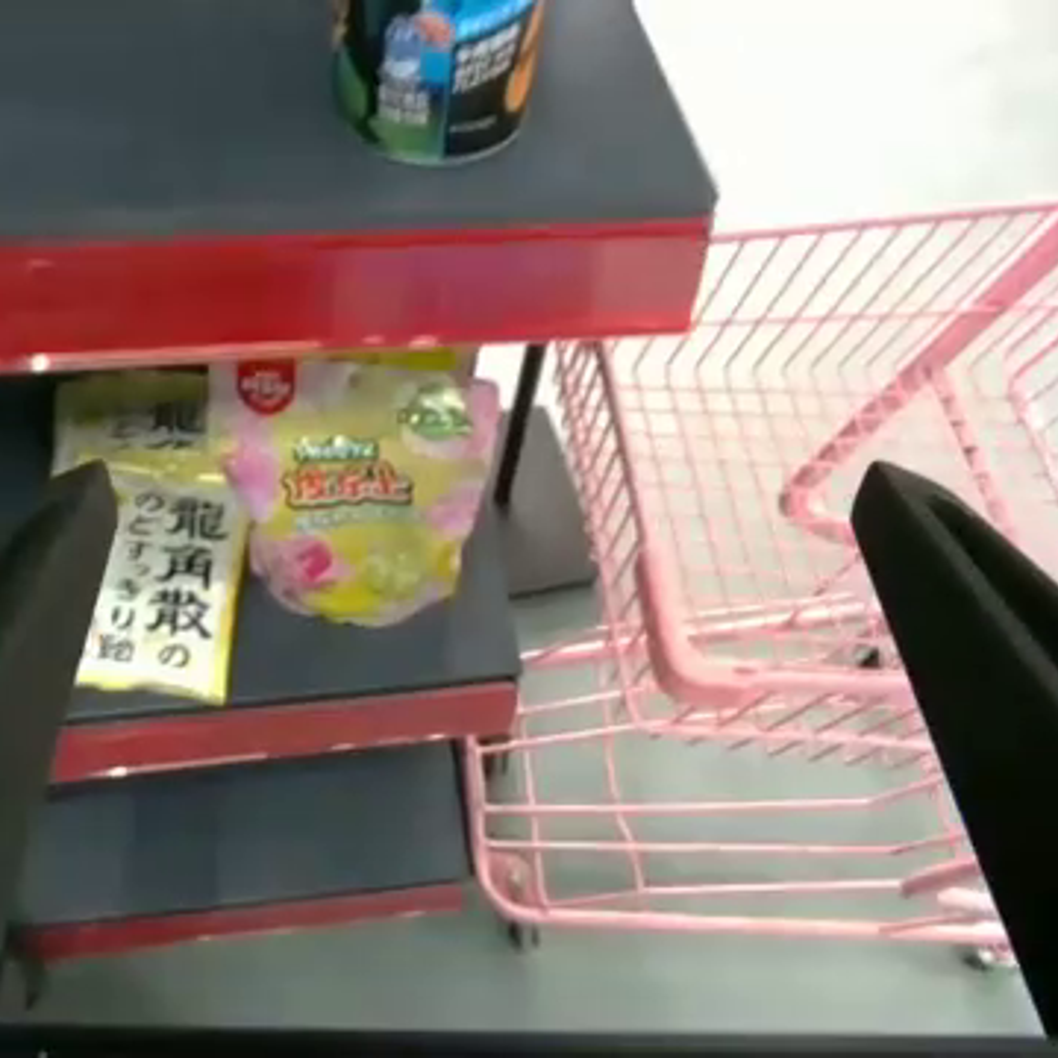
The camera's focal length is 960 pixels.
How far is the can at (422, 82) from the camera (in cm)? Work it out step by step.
Actual span: about 6.1 cm
Edges: (336, 82), (530, 82)
Span in the image = 530 - 336 = 194 px
Depth = focal length * actual span / span in the image = 960 * 6.1 / 194 = 30.2 cm
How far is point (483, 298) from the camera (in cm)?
31.7
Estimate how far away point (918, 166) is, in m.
1.811
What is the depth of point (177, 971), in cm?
102.7
